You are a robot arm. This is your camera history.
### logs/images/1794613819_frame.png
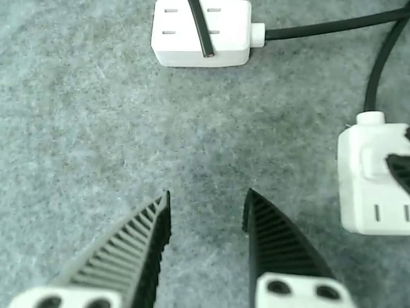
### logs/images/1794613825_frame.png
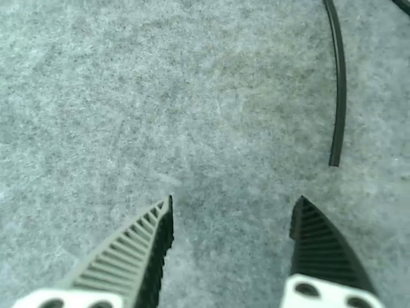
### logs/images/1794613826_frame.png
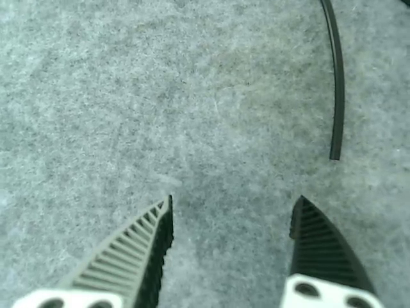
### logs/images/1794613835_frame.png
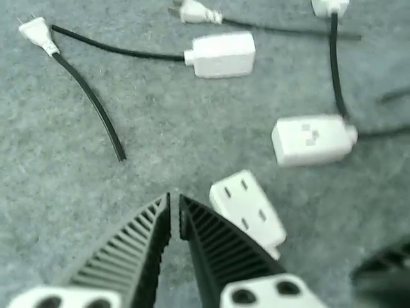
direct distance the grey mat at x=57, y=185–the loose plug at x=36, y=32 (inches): 6.0
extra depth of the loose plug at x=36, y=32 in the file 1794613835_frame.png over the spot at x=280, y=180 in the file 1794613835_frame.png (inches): 2.2
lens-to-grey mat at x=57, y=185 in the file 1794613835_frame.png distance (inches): 8.2
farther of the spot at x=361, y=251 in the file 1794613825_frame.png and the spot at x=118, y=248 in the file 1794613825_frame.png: spot at x=361, y=251 in the file 1794613825_frame.png
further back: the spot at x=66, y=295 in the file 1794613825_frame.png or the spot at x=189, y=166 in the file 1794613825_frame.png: spot at x=189, y=166 in the file 1794613825_frame.png
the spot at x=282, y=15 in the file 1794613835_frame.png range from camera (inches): 11.7
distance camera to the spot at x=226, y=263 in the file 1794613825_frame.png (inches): 6.0
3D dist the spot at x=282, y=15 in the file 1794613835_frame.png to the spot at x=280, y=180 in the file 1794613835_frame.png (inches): 7.2
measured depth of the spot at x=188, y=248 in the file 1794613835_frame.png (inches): 7.4
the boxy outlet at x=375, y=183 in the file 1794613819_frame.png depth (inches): 5.0
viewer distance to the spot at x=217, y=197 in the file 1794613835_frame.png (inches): 7.2
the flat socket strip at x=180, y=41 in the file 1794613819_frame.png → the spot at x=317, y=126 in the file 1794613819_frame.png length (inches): 3.3
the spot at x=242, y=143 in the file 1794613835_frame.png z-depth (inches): 8.8
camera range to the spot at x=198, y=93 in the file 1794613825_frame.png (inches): 6.6
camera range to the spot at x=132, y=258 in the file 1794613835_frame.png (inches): 3.5
